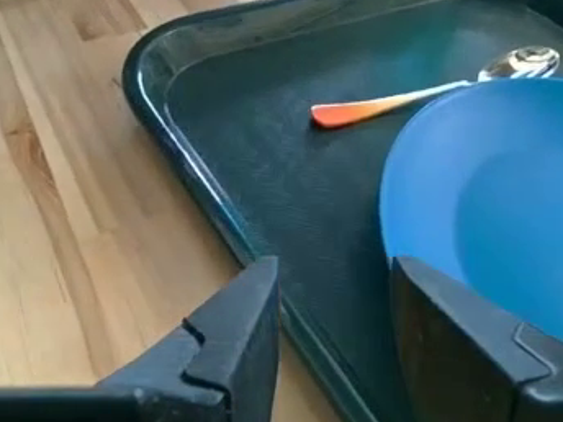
Determine whether the surface at column 151, row 35 is located at a distance greater than 0.2 meters from the camera. Yes or no?
Answer: yes
how far the surface at column 534, row 259 from the surface at column 290, row 205
Give it in meters. Roughly is fine. Leave out the unit.
Answer: 0.12
Can you tell how far the surface at column 534, row 259 is from the camera? Give it in meters. Roughly is fine. Leave out the unit.
Answer: 0.25
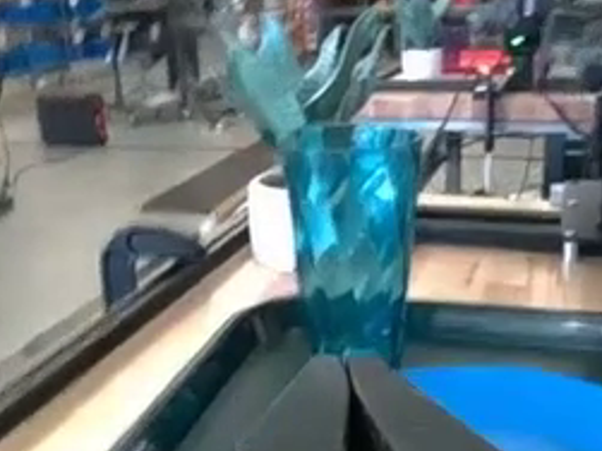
Determine whether the surface at column 375, row 308 is located at a distance greater than 1 meter from the camera. Yes or no?
Answer: no
how far the surface at column 63, row 80 from the surface at column 500, row 339
Give it in meters. Roughly is fine. Leave out the unit.
Answer: 5.30
Can you tell how far the surface at column 63, row 80 is from the camera? Give it in meters. Roughly is fine. Leave out the unit.
Answer: 5.42
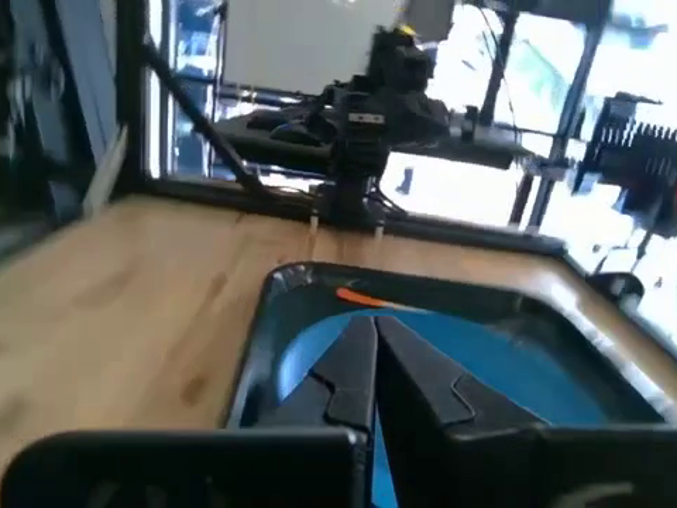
Determine whether the surface at column 533, row 99 is located at a distance greater than 6 meters from the camera. Yes or no?
Answer: no
how far the surface at column 23, row 71 from the surface at column 371, row 116
Give it in meters. Roughly is fine. Leave out the unit.
Answer: 0.74
Can you tell how far the surface at column 371, row 116 is from the camera? Give it in meters. Roughly is fine. Leave out the unit.
Answer: 0.56
